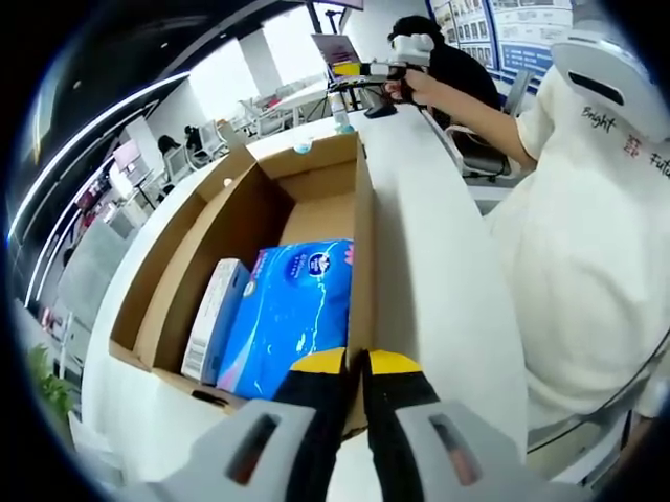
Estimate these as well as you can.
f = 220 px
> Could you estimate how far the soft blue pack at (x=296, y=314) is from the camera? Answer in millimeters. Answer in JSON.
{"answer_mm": 141}
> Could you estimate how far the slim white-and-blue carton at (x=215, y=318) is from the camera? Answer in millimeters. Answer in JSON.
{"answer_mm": 147}
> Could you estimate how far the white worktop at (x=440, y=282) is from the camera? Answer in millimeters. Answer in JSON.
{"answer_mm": 197}
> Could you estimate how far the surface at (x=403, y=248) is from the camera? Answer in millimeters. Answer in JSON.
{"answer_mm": 234}
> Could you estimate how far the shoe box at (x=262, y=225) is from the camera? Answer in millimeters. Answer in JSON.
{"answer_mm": 277}
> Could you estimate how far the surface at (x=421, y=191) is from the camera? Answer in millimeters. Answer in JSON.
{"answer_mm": 288}
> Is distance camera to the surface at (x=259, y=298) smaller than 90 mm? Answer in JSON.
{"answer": false}
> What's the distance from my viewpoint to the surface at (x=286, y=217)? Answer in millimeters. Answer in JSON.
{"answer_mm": 319}
